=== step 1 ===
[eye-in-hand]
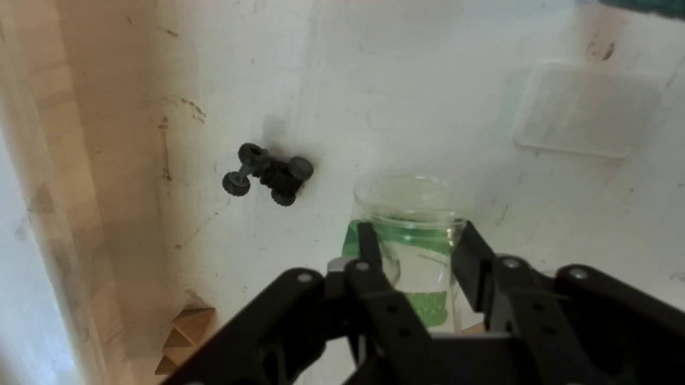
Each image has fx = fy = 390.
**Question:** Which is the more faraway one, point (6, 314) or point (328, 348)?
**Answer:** Point (328, 348)

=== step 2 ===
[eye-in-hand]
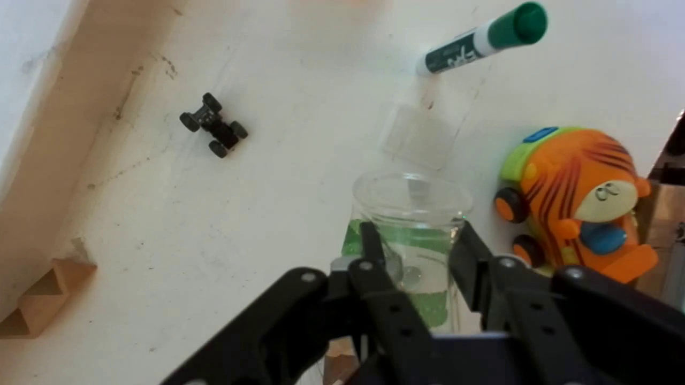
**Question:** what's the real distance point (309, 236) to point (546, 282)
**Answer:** Roughly 190 mm

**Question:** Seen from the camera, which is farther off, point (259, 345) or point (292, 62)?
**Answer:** Point (292, 62)

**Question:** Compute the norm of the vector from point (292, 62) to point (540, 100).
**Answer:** Roughly 196 mm

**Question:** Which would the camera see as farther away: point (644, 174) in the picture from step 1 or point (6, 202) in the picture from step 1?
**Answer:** Point (644, 174) in the picture from step 1

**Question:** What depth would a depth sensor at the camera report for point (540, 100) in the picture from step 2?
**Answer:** Roughly 312 mm

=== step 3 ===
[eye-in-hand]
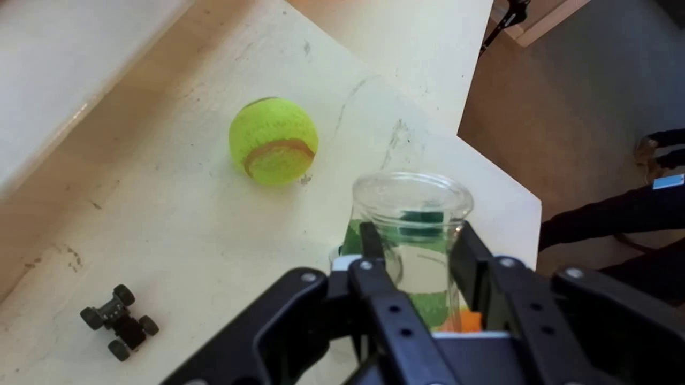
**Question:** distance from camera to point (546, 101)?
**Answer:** Roughly 2772 mm

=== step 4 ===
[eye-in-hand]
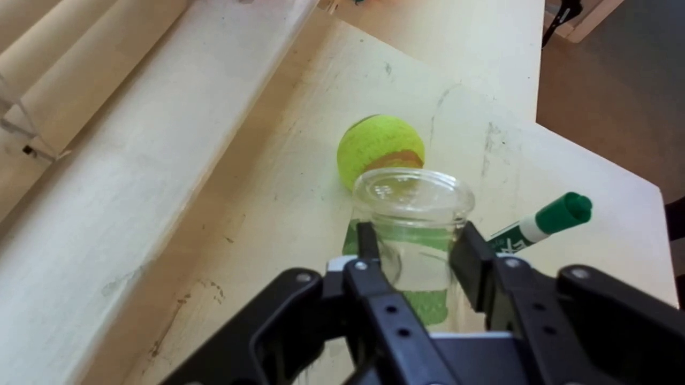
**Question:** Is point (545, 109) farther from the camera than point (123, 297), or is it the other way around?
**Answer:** Point (545, 109)

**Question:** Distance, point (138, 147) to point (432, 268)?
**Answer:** Roughly 151 mm

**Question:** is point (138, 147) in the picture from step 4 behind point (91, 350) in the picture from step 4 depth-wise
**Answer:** Yes

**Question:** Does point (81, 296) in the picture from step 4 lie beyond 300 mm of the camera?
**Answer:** No

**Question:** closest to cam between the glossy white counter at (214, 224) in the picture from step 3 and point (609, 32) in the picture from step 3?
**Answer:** The glossy white counter at (214, 224) in the picture from step 3

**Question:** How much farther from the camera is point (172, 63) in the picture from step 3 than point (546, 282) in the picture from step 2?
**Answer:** 180 mm

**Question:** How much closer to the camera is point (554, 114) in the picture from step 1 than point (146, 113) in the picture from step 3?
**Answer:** 111 mm

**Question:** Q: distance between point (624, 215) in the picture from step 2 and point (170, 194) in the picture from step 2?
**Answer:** Roughly 320 mm

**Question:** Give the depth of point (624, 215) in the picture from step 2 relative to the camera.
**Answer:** Roughly 281 mm

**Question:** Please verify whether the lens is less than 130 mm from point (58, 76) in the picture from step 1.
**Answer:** No

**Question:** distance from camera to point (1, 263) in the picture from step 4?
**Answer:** Roughly 157 mm

